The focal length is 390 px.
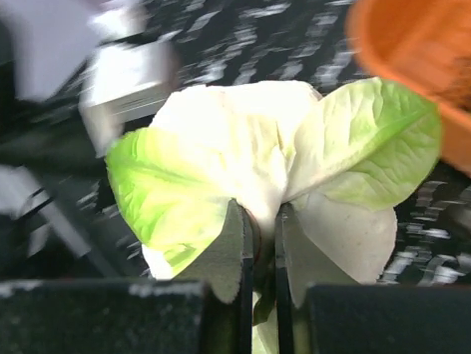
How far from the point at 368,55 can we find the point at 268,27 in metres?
0.290

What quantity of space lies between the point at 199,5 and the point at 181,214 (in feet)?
2.034

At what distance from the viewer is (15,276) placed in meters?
0.506

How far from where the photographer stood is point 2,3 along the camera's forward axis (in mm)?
630

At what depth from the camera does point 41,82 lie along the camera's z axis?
0.743 m

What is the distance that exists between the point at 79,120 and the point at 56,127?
1.6 cm

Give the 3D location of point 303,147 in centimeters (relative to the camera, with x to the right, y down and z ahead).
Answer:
(2.4, -1.1, 13.8)

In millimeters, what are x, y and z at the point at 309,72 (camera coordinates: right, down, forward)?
(110, -156, 573)

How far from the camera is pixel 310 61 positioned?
577 mm

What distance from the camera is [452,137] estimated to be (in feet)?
1.220

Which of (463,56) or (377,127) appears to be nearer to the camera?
(377,127)

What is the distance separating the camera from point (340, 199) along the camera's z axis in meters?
0.135

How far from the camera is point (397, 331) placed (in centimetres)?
3.1

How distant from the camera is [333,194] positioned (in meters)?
0.134

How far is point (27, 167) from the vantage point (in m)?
0.294

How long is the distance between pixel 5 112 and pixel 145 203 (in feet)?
0.513

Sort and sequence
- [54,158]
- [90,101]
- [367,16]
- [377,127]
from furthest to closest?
[367,16] → [54,158] → [90,101] → [377,127]

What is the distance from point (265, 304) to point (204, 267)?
0.045m

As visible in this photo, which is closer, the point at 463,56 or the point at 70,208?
the point at 463,56

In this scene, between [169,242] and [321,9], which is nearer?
[169,242]

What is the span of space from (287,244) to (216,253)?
1.9 cm

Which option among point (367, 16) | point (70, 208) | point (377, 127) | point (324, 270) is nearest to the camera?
point (324, 270)

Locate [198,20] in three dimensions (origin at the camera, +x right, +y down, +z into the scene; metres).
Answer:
(-0.064, -0.271, 0.673)
